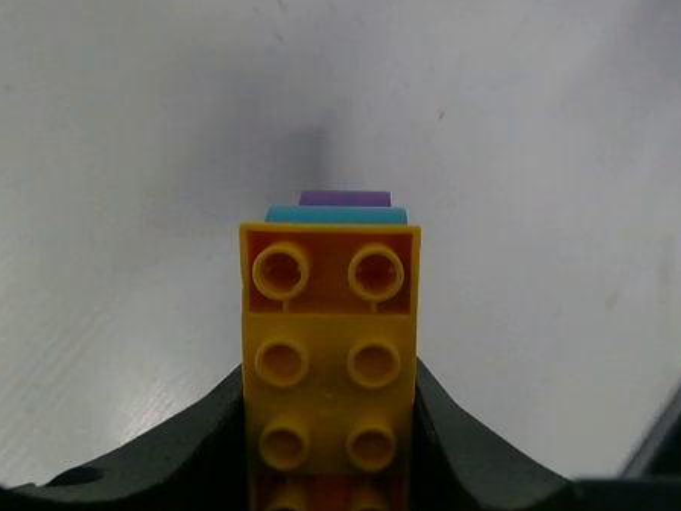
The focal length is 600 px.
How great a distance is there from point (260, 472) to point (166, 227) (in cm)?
14.7

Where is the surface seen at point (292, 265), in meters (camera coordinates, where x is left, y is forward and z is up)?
(0.009, 0.108, -0.002)

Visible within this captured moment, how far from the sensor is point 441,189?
283 mm

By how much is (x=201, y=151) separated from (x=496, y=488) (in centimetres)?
19.9

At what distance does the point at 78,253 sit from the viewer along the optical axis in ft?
0.748

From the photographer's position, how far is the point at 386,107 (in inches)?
10.55

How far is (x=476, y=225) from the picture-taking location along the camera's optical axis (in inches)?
11.51

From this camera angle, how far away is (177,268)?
24.2 centimetres

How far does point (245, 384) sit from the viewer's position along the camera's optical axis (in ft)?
0.361

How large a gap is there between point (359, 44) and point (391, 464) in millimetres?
197

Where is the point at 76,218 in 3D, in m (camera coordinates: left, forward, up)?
(0.099, 0.226, 0.014)

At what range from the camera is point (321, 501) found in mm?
112

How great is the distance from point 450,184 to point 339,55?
78 mm

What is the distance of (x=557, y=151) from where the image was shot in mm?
305

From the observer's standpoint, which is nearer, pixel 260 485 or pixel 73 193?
pixel 260 485

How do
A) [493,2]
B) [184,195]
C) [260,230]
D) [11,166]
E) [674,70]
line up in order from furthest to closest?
[674,70] > [493,2] > [184,195] > [11,166] > [260,230]

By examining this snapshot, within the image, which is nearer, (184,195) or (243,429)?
(243,429)

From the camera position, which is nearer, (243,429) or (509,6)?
(243,429)

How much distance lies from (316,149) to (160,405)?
12.6cm

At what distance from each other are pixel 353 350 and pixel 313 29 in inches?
7.27

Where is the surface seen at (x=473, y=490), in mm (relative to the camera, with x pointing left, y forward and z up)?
(-15, 66, -27)

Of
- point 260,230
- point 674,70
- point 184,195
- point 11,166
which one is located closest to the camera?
point 260,230

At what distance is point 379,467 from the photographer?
0.348 feet
